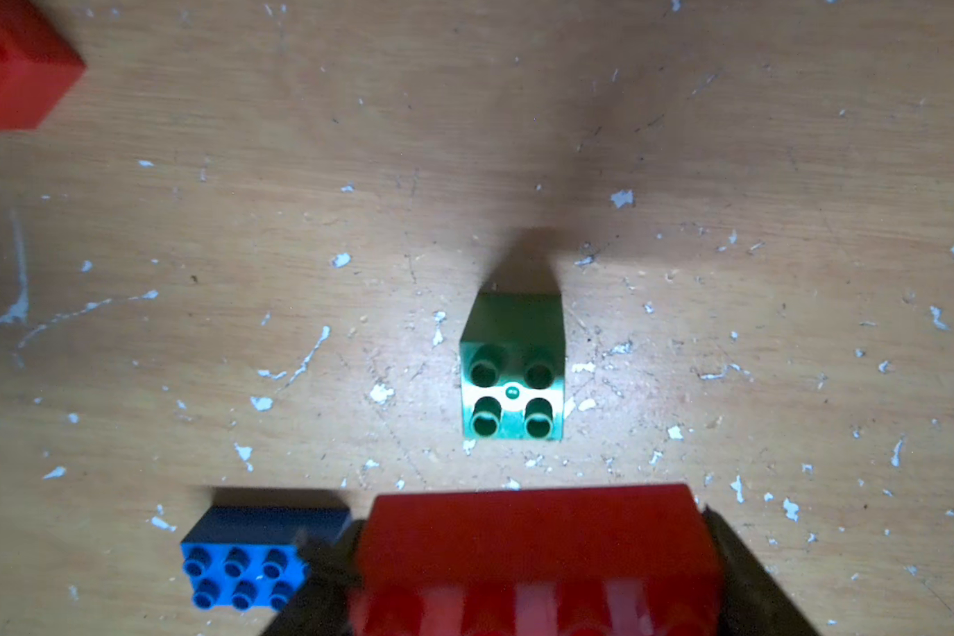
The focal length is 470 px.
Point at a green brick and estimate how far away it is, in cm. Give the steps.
Position in the image: (514, 345)
Edge pixels: (462, 365), (564, 367)
Size in pixels = √((564 - 462)² + (367 - 365)²) = 102 px
Physical size ≈ 2.9 cm
Distance = focal length · physical size / size in pixels = 470 · 2.9 / 102 = 13.4 cm
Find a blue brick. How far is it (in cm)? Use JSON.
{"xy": [245, 567], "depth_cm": 18.9}
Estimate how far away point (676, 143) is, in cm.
15.6
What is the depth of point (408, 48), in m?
0.151
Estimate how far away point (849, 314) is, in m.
0.170
